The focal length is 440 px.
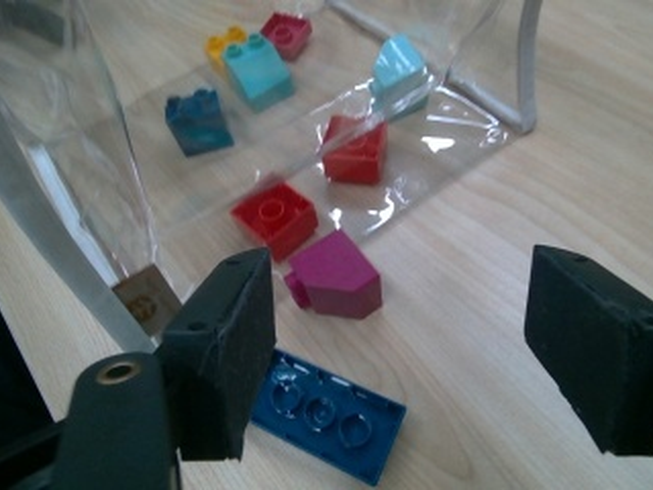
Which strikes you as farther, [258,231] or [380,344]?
[258,231]

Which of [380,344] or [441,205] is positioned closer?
[380,344]

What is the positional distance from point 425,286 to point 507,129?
0.390 feet

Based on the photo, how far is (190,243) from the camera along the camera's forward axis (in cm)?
24.9

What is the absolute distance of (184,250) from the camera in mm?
247

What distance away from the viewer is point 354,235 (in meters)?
0.236

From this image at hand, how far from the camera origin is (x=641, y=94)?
0.860 ft

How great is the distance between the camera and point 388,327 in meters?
0.207

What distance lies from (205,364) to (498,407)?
6.05 inches

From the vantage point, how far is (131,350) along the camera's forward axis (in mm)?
185

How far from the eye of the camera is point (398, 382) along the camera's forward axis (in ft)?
0.632

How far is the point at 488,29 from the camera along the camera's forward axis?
12.30 inches

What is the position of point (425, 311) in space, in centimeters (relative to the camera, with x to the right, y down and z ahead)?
(4.8, 3.2, 20.8)

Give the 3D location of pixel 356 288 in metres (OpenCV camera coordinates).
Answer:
(0.013, 0.018, 0.186)

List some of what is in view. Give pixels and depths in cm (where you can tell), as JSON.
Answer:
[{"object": "teal brick", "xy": [260, 68], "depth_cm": 28.7}, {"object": "dark blue brick", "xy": [198, 121], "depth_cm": 26.8}, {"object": "blue flat brick", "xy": [329, 415], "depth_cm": 17.7}, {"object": "cyan brick", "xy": [400, 66], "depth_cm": 25.3}, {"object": "bag", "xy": [23, 123]}, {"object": "magenta brick", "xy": [335, 280], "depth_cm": 19.0}]

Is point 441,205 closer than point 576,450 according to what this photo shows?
No

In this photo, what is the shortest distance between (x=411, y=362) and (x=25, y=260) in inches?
8.63

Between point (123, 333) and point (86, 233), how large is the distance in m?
0.103
